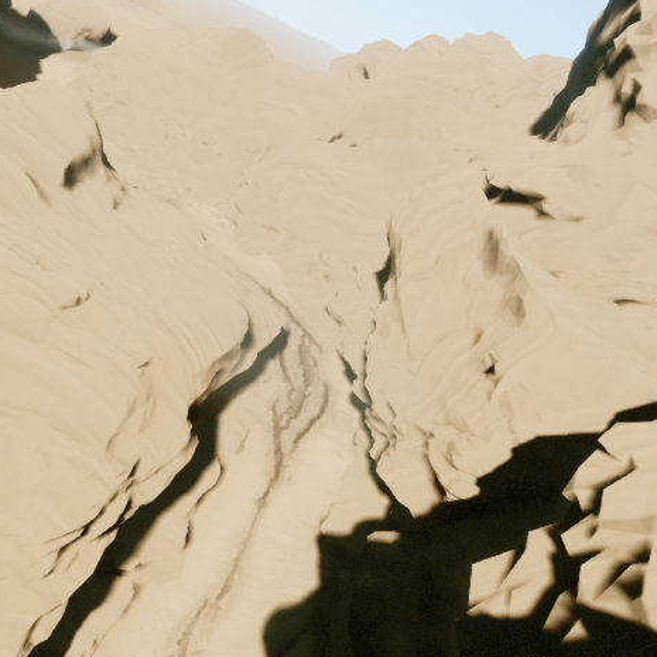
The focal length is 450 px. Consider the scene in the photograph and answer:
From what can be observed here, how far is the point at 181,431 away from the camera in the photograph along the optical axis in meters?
22.7

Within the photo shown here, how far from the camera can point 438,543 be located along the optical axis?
16811 mm

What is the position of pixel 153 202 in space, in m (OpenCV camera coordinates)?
(-11.77, -8.68, 32.49)

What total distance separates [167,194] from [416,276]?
114 feet

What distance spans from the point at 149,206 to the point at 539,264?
24875 mm

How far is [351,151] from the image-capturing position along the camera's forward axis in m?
46.4

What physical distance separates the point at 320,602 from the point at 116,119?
179 ft

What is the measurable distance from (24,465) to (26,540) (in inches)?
102

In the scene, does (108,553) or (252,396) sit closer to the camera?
(108,553)

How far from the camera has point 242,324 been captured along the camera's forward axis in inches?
1048

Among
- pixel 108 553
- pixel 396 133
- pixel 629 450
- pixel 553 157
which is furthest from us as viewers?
pixel 396 133

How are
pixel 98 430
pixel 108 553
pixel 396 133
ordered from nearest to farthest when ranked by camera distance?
pixel 98 430, pixel 108 553, pixel 396 133

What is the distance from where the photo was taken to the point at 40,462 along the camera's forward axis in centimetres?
1776

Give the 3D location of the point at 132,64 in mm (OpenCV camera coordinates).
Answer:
(-21250, -29219, 52349)

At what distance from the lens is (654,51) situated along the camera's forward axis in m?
17.6

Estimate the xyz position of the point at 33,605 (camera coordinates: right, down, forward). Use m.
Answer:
(-10.58, 10.05, 17.85)

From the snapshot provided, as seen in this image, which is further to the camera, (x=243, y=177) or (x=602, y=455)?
(x=243, y=177)

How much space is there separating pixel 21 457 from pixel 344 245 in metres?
29.8

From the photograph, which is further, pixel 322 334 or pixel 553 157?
pixel 322 334

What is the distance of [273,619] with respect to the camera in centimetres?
2365

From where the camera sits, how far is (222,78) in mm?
53612

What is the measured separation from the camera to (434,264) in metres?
24.4

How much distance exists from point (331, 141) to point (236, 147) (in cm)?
1023
